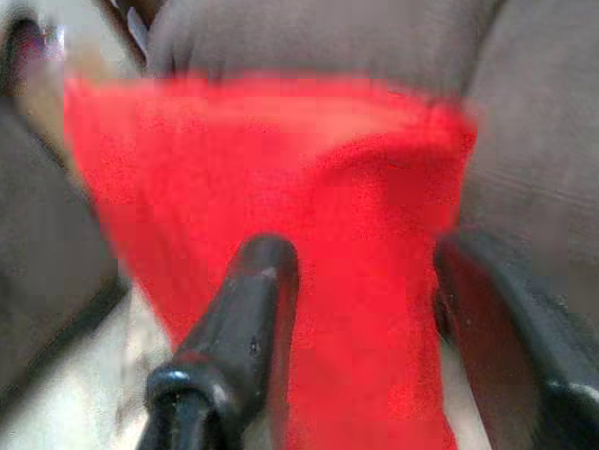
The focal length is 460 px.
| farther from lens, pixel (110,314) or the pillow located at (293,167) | Pixel (110,314). |
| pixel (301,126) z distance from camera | 247 millimeters. |
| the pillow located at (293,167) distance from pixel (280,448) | 188 millimeters. |
